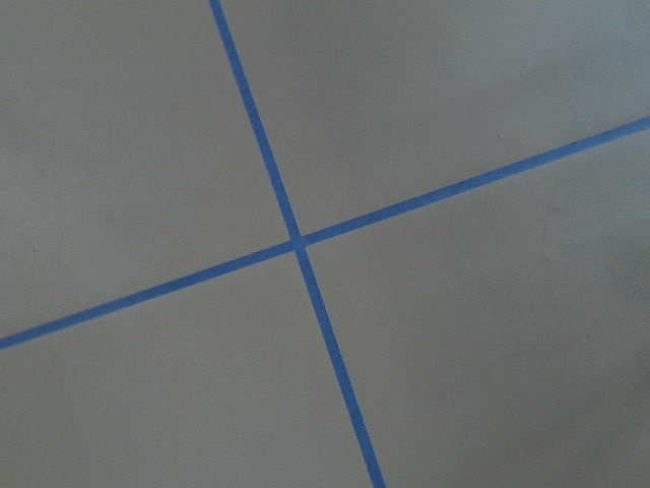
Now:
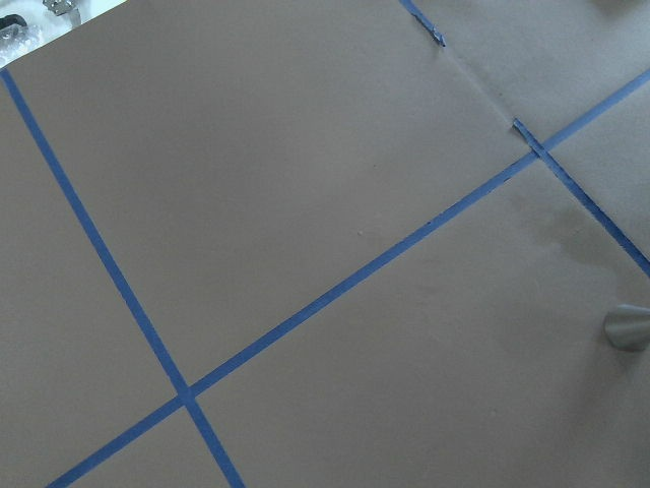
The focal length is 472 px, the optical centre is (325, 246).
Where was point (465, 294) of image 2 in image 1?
[590, 223]
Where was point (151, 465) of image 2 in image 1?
[254, 293]
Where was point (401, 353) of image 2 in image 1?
[510, 261]
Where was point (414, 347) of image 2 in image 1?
[524, 259]
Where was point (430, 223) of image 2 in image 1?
[575, 144]
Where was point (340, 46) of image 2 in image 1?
out of view
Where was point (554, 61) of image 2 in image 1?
out of view
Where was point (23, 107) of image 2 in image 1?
out of view
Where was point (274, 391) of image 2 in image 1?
[379, 262]
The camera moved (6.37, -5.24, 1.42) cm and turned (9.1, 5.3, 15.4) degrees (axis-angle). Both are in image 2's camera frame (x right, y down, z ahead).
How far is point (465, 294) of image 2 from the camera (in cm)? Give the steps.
Same point in image 1: (590, 223)
Lens distortion: small
Without the rotation = (590, 223) rotated by (-9.1, -5.3, -15.4) degrees = (529, 236)
Parallax in x = 529 - 465 = 64 px
Pixels from centre = 529 - 325 = 204 px
Depth = (focal length * move right - pixels from centre * move ahead) / parallax = (472 * 6.37 - 204 * 1.42) / 64 = (3006.64 - 289.68) / 64 = 2716.96 / 64 = 42.5 cm
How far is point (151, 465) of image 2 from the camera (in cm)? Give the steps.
Same point in image 1: (254, 293)
Lens distortion: small
Without the rotation = (254, 293) rotated by (-9.1, -5.3, -15.4) degrees = (232, 396)
Parallax in x = 232 - 151 = 81 px
Pixels from centre = 232 - 325 = -93 px
Depth = (focal length * move right - pixels from centre * move ahead) / parallax = (472 * 6.37 - (-93) * 1.42) / 81 = (3006.64 - (-132.06)) / 81 = 3138.7 / 81 = 38.7 cm
